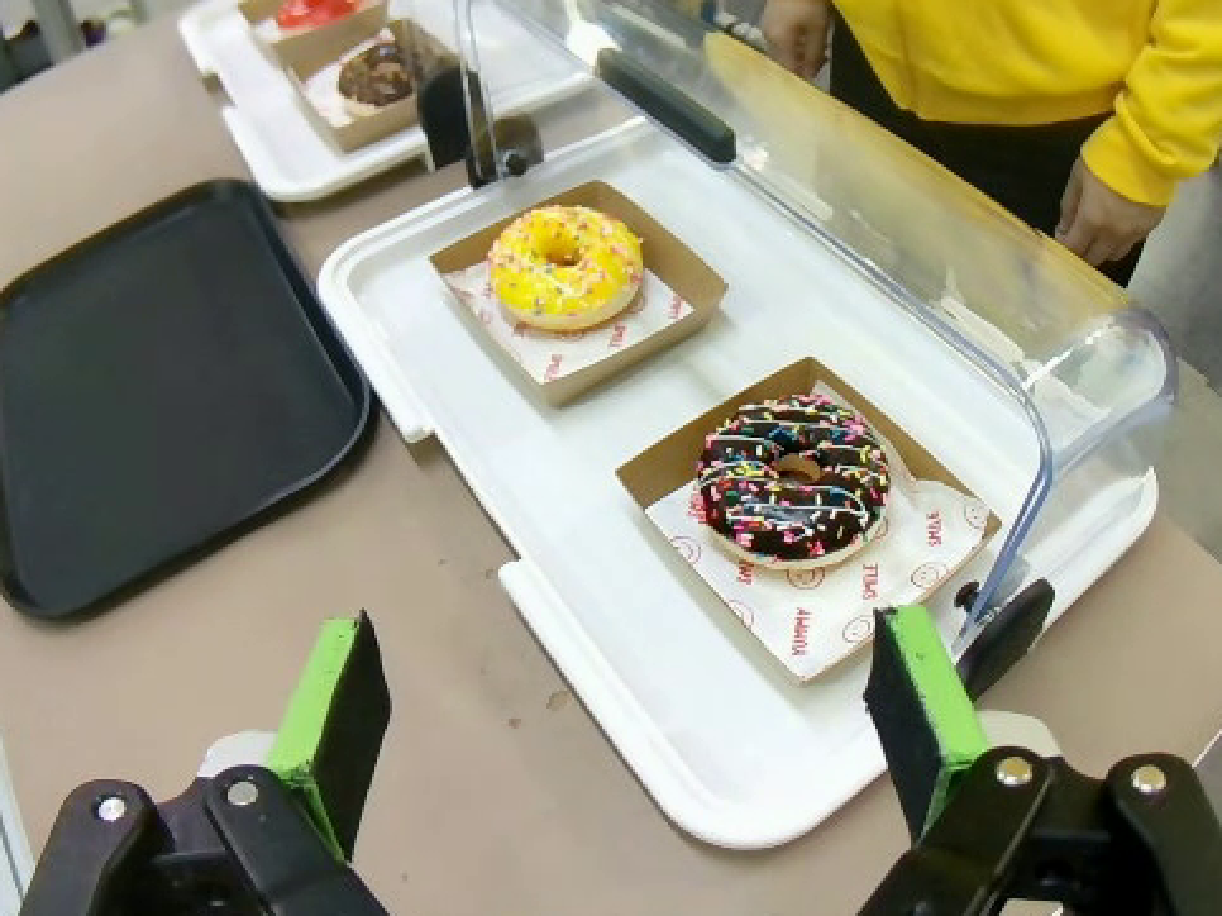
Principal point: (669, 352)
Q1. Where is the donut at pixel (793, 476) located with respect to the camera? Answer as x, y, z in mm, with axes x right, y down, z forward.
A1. 61, 62, 452

